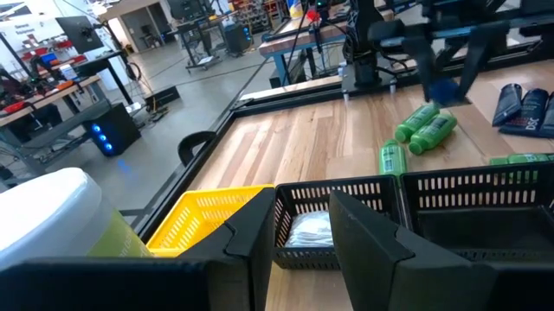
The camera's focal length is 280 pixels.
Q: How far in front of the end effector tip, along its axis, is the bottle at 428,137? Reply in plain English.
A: 32 cm in the pointing direction.
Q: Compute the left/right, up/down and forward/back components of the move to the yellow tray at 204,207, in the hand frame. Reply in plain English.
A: It needs 12 cm left, 16 cm down and 28 cm forward.
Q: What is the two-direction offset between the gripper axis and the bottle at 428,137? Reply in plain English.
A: Aligning the claw with the bottle at 428,137 in gripper coordinates takes 22 cm right and 6 cm down.
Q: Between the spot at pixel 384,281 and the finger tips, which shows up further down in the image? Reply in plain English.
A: The spot at pixel 384,281 is further down in the image.
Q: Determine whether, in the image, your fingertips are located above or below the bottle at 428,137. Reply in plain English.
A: In the image, the fingertips are below the bottle at 428,137.
